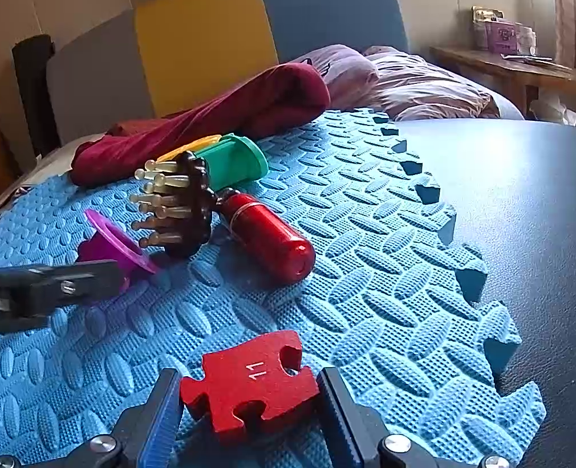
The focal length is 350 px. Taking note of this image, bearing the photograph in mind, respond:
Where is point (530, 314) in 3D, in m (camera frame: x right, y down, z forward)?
(0.129, 0.036, 0.149)

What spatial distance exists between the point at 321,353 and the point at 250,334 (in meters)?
0.034

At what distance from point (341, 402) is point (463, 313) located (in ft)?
0.272

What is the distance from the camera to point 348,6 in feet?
2.683

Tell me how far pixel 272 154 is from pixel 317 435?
10.53 inches

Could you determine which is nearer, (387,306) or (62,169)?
(387,306)

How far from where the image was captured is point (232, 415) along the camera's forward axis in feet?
0.319

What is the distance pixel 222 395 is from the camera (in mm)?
104

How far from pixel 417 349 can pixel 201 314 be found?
0.339 feet

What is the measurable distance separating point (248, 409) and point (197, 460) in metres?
0.030

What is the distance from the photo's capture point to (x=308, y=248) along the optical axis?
0.543 feet

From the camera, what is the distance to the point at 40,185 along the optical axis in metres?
0.481

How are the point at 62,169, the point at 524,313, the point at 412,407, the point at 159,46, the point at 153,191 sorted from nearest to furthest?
the point at 412,407 → the point at 524,313 → the point at 153,191 → the point at 62,169 → the point at 159,46

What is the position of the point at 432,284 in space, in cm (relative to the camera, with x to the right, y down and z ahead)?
(7.1, 2.3, 16.0)

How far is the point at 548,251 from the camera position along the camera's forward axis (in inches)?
7.33

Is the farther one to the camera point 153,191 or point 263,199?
point 263,199

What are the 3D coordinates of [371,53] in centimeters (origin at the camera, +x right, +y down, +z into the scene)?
(22.4, -47.2, 80.8)

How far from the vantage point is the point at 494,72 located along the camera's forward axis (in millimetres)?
743

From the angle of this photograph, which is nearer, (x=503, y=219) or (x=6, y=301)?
(x=6, y=301)

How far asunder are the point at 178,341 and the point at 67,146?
0.863 metres

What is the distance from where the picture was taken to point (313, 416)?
113mm

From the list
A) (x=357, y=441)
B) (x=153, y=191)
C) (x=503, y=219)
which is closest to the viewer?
(x=357, y=441)

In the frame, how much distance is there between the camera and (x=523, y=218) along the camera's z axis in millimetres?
219
